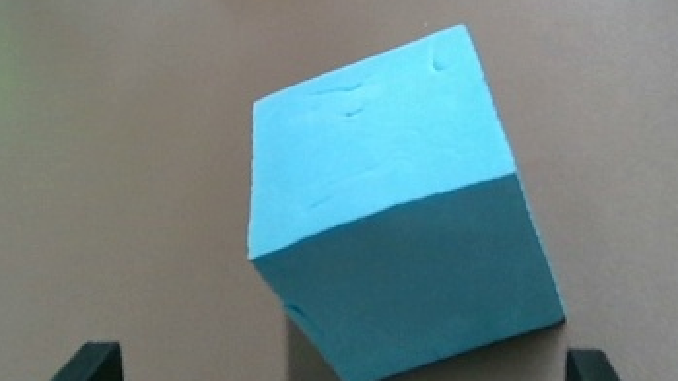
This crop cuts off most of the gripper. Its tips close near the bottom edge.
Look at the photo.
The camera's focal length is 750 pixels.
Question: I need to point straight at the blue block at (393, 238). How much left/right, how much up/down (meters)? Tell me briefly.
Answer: The move is 0.009 metres right and 0.026 metres up.

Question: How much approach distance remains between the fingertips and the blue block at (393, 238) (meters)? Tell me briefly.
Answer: Roughly 0.008 metres ahead of the tips.

